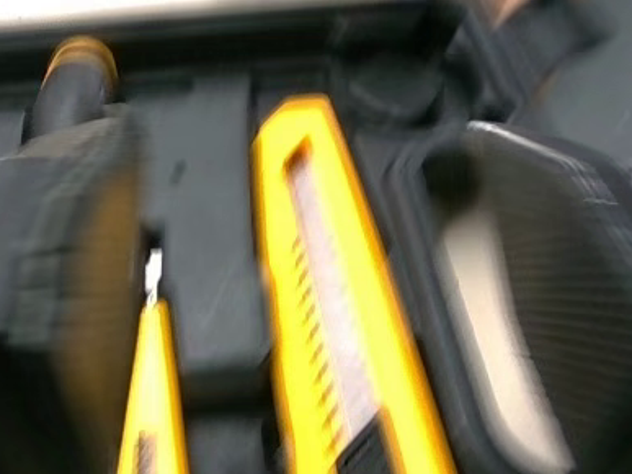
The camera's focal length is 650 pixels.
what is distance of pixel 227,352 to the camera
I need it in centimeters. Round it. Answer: 15
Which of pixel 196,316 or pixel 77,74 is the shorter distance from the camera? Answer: pixel 196,316
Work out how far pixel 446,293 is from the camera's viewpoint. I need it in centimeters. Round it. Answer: 16
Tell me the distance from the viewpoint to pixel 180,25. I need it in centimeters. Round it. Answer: 21
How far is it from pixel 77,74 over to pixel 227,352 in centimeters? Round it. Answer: 10
